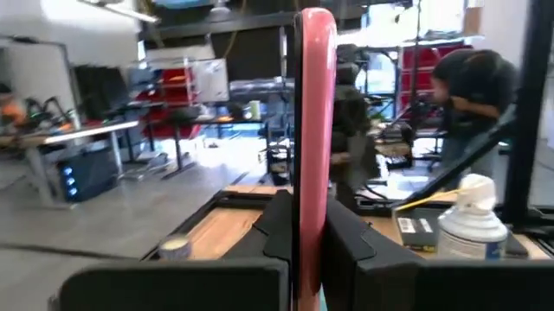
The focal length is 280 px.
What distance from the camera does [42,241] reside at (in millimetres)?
2470

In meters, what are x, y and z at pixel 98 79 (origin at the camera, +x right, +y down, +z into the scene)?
(-2.642, -1.146, 4.068)

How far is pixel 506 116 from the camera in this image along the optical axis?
0.588m

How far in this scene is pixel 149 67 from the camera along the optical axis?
4449 millimetres

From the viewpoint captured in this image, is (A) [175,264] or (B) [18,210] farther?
(B) [18,210]

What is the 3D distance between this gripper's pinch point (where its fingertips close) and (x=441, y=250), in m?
0.323

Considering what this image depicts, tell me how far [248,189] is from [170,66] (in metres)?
4.139

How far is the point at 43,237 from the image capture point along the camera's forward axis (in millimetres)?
2542

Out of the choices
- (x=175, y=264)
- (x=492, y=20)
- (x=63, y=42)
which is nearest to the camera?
(x=175, y=264)

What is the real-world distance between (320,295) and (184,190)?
359.8 centimetres

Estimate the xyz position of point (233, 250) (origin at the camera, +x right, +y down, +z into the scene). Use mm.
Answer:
(-10, 21, 62)

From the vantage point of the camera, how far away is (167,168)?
4469mm

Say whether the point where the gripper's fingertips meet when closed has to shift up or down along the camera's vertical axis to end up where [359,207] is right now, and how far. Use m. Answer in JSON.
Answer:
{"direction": "down", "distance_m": 0.108}

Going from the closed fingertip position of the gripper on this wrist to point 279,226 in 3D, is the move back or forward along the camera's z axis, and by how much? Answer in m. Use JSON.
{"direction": "back", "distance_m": 0.035}

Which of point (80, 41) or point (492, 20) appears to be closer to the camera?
point (492, 20)

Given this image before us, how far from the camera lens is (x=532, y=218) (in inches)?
24.76

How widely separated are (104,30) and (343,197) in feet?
16.382

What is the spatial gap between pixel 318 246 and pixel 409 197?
2.248 ft

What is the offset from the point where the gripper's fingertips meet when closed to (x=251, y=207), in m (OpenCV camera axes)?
(-0.087, 0.120, 0.678)

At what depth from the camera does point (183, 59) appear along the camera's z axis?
170.22 inches

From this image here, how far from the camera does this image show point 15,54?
358.5cm

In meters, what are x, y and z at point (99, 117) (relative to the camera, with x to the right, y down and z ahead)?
(-2.631, -0.589, 4.073)

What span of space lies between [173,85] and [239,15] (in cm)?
149.1

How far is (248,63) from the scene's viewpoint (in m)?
4.163

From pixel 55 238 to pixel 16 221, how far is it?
846 mm

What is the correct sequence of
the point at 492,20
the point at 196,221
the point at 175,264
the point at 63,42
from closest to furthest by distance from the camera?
the point at 175,264 → the point at 196,221 → the point at 492,20 → the point at 63,42
